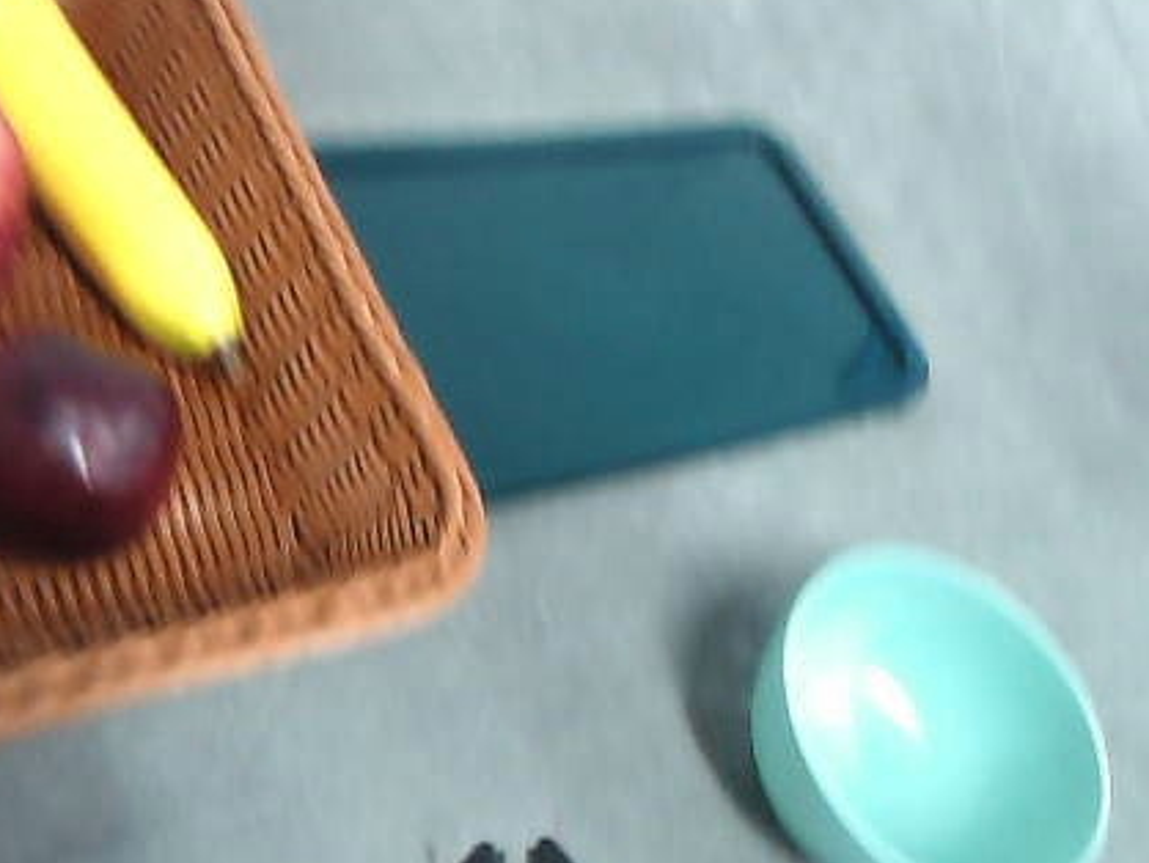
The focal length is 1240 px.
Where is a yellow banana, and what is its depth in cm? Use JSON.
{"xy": [56, 127], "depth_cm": 37.5}
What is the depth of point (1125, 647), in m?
0.525
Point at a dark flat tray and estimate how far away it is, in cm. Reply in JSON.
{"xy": [611, 292], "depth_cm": 50.2}
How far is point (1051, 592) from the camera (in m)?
0.523
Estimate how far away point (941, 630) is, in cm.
44.3
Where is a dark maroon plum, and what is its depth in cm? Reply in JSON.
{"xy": [56, 438], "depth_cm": 30.7}
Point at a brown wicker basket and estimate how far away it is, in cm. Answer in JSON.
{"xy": [169, 603], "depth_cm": 36.5}
